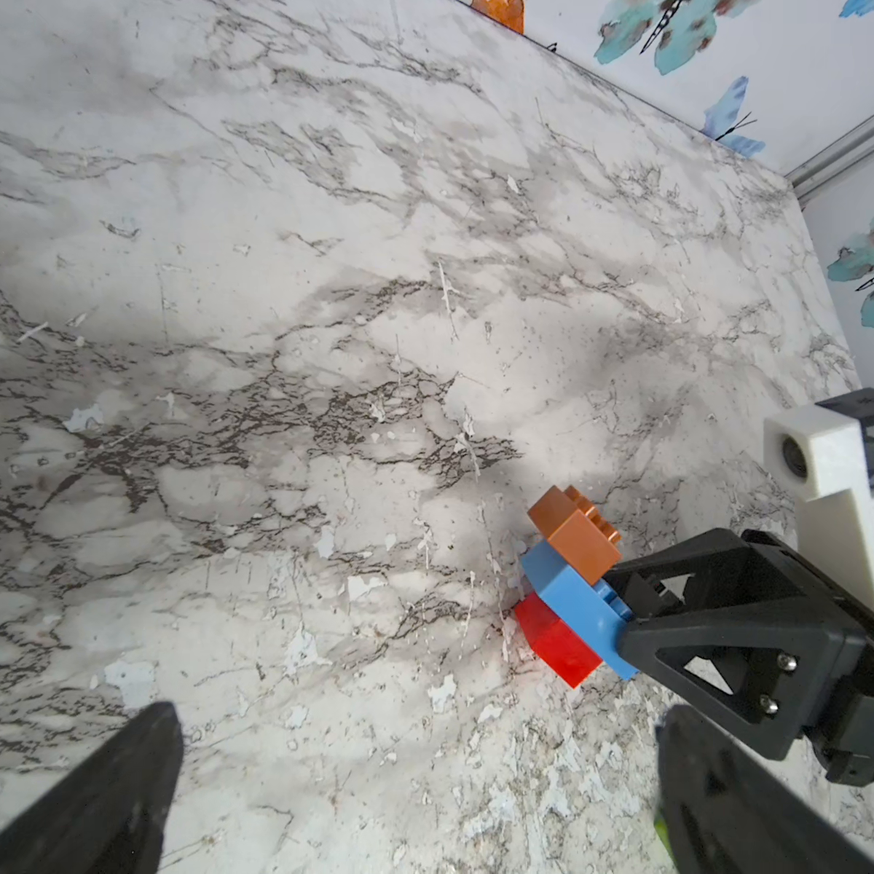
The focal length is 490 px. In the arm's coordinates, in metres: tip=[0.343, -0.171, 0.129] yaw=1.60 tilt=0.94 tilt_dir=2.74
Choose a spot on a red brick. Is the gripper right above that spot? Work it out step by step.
Red brick: pixel (554, 639)
Where the gripper would land: (266, 682)
Offset right in the image ≈ 0.122 m
Offset up in the image ≈ 0.014 m
Image right, in the arm's axes = (cos(yaw), sin(yaw)) = (cos(1.60), sin(1.60)) = (-0.029, 1.000)
Image up, in the arm's axes = (-sin(yaw), cos(yaw)) = (-1.000, -0.029)
Move = offset right × image right + offset up × image up = 0.122 × (-0.029, 1.000) + 0.014 × (-1.000, -0.029) = (-0.018, 0.122) m
New position = tip + move = (0.343, -0.171) + (-0.018, 0.122) = (0.325, -0.049) m
Length of the move = √((-0.018)² + 0.122²) = 0.123 m
Lined up (within 0.02 m)? 0.123 ≥ 0.02, so no
